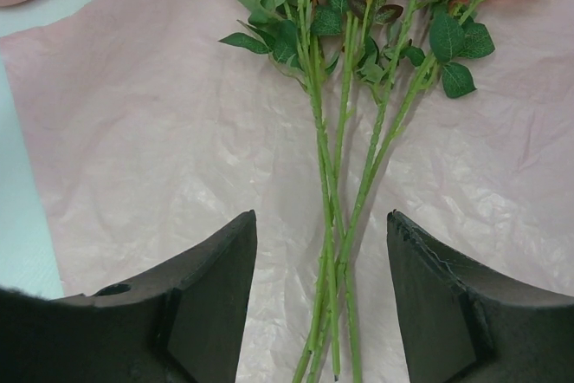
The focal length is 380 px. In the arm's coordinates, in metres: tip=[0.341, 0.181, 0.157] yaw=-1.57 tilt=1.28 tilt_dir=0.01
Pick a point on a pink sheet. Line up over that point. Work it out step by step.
Pink sheet: at (538, 171)
Where the gripper would land: (328, 268)
Error right in the image ~ 0.164 m
Error up in the image ~ 0.072 m
Image right, in the arm's axes = (cos(yaw), sin(yaw)) = (cos(-1.57), sin(-1.57)) = (0.001, -1.000)
Image up, in the arm's axes = (-sin(yaw), cos(yaw)) = (1.000, 0.001)
Move = error right * image right + error up * image up = 0.164 * (0.001, -1.000) + 0.072 * (1.000, 0.001) = (0.072, -0.164) m
Target = tip + move = (0.341, 0.181) + (0.072, -0.164) = (0.413, 0.017) m
Length of the move = sqrt(0.072**2 + (-0.164)**2) = 0.179 m
Lined up before moving (within 0.02 m)? 0.179 >= 0.02, so no
